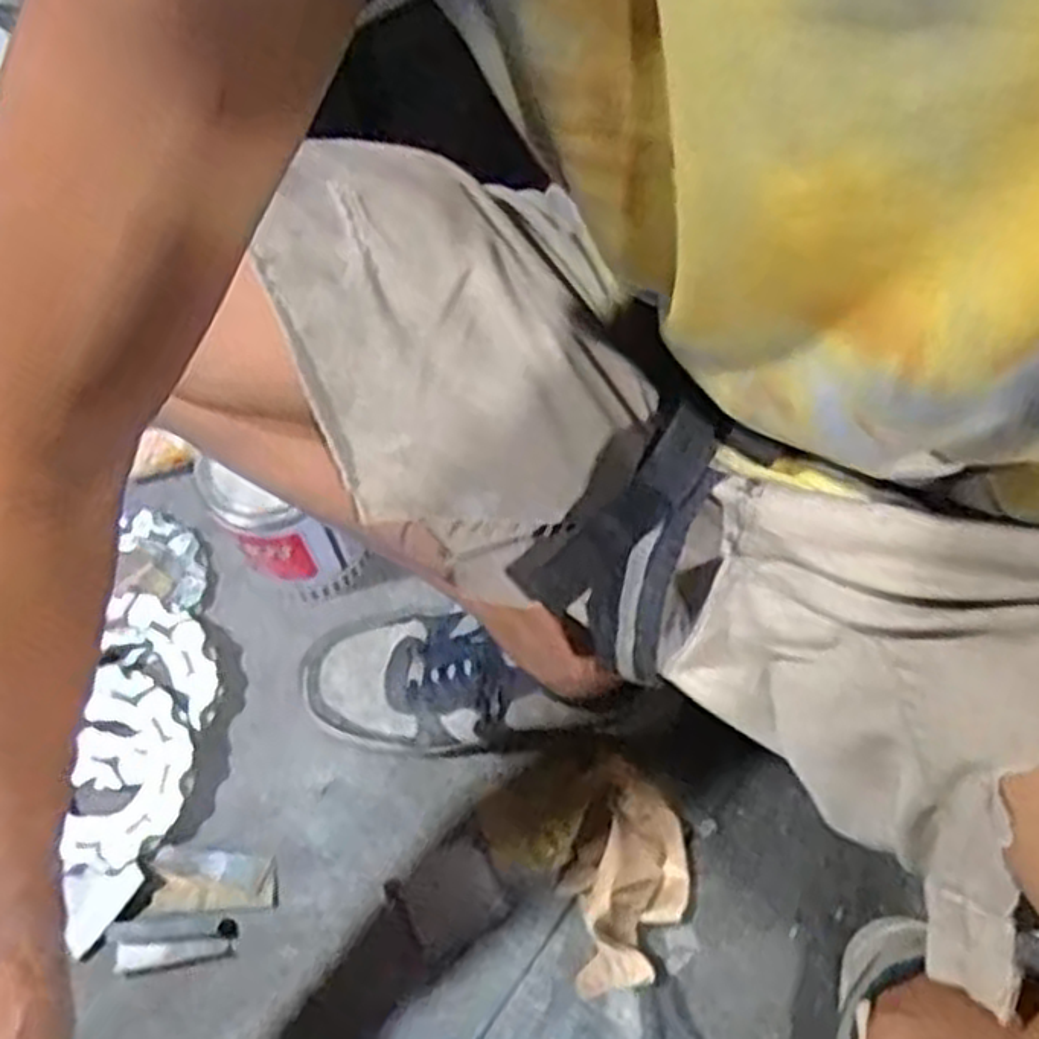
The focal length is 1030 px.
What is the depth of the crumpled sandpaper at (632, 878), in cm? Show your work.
Edge pixels: (605, 758), (644, 986)
True size ≈ 15.0 cm
Apparent size = √((644 - 605)² + (986 - 758)²) = 231 px
Depth = focal length × true size / apparent size = 1030 × 15.0 / 231 = 66.9 cm
